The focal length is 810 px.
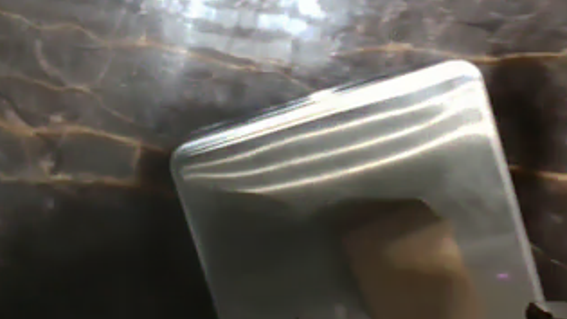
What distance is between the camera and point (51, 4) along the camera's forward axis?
261 mm

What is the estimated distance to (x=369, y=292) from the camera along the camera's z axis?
0.25 metres

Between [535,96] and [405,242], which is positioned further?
[535,96]

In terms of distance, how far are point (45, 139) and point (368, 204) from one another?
0.11m

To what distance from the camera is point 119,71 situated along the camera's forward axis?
265 mm

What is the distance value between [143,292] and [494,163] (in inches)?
4.90

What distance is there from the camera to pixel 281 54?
0.27 m

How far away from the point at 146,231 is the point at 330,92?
3.02 inches

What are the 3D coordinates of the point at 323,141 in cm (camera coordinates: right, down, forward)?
(1.3, -0.6, 26.9)

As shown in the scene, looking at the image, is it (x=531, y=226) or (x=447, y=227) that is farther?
(x=531, y=226)

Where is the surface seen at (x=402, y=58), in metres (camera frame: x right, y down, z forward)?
(0.040, -0.034, 0.272)

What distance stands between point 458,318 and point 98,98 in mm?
133

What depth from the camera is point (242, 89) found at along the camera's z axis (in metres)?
0.27

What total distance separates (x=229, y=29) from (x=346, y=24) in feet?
0.13

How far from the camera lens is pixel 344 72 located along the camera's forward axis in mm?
271

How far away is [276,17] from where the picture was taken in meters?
0.27

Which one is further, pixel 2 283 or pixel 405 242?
pixel 2 283

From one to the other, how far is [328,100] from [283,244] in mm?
50

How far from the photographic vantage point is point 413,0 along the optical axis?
27.0 centimetres

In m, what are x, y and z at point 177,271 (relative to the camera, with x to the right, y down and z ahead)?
(-0.036, 0.038, 0.275)

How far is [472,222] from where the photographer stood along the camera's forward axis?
0.876ft
